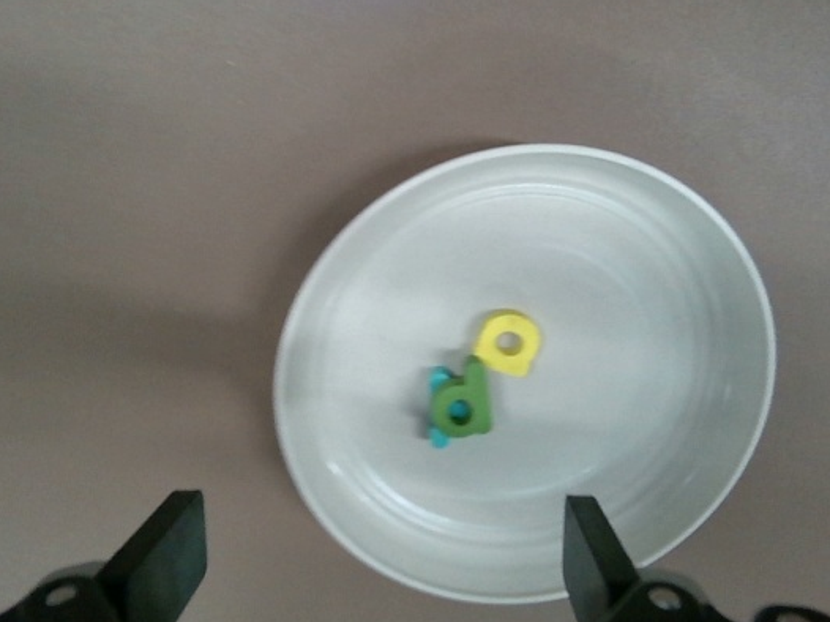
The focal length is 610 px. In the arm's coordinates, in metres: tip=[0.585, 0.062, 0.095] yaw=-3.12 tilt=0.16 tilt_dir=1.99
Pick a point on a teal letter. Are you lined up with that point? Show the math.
Teal letter: at (437, 378)
Going straight down, the gripper lands at: (387, 371)
Error right in the picture ≈ 0.021 m
Error up in the picture ≈ -0.002 m
Picture right, in the arm's axes = (cos(yaw), sin(yaw)) = (cos(-3.12), sin(-3.12)) = (-1.000, -0.022)
Picture up, in the arm's axes = (-sin(yaw), cos(yaw)) = (0.022, -1.000)
Move = error right × picture right + error up × picture up = 0.021 × (-1.000, -0.022) + (-0.002) × (0.022, -1.000) = (-0.021, 0.002) m
New position = tip + move = (0.585, 0.062) + (-0.021, 0.002) = (0.564, 0.064) m
Length of the move = √((-0.021)² + 0.002²) = 0.021 m
Lined up (within 0.02 m)? 0.021 ≥ 0.02, so no
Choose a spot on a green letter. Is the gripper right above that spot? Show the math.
Green letter: at (461, 408)
Going straight down, the gripper lands at: (387, 371)
Error right in the picture ≈ 0.031 m
Error up in the picture ≈ -0.015 m
Picture right, in the arm's axes = (cos(yaw), sin(yaw)) = (cos(-3.12), sin(-3.12)) = (-1.000, -0.022)
Picture up, in the arm's axes = (-sin(yaw), cos(yaw)) = (0.022, -1.000)
Move = error right × picture right + error up × picture up = 0.031 × (-1.000, -0.022) + (-0.015) × (0.022, -1.000) = (-0.031, 0.014) m
New position = tip + move = (0.585, 0.062) + (-0.031, 0.014) = (0.554, 0.076) m
Length of the move = √((-0.031)² + 0.014²) = 0.034 m
Lined up (within 0.02 m)? 0.034 ≥ 0.02, so no
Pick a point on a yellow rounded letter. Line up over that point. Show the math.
Yellow rounded letter: at (508, 344)
Going straight down, the gripper lands at: (387, 371)
Error right in the picture ≈ 0.051 m
Error up in the picture ≈ 0.010 m
Picture right, in the arm's axes = (cos(yaw), sin(yaw)) = (cos(-3.12), sin(-3.12)) = (-1.000, -0.022)
Picture up, in the arm's axes = (-sin(yaw), cos(yaw)) = (0.022, -1.000)
Move = error right × picture right + error up × picture up = 0.051 × (-1.000, -0.022) + 0.010 × (0.022, -1.000) = (-0.051, -0.011) m
New position = tip + move = (0.585, 0.062) + (-0.051, -0.011) = (0.534, 0.051) m
Length of the move = √((-0.051)² + (-0.011)²) = 0.052 m
Lined up before moving (within 0.02 m)? 0.052 ≥ 0.02, so no
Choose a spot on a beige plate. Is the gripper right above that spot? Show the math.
Beige plate: at (663, 378)
Going straight down, the gripper lands at: (387, 371)
Error right in the picture ≈ 0.120 m
Error up in the picture ≈ -0.009 m
Picture right, in the arm's axes = (cos(yaw), sin(yaw)) = (cos(-3.12), sin(-3.12)) = (-1.000, -0.022)
Picture up, in the arm's axes = (-sin(yaw), cos(yaw)) = (0.022, -1.000)
Move = error right × picture right + error up × picture up = 0.120 × (-1.000, -0.022) + (-0.009) × (0.022, -1.000) = (-0.120, 0.006) m
New position = tip + move = (0.585, 0.062) + (-0.120, 0.006) = (0.465, 0.068) m
Length of the move = √((-0.120)² + 0.006²) = 0.120 m
Lined up (within 0.02 m)? 0.120 ≥ 0.02, so no
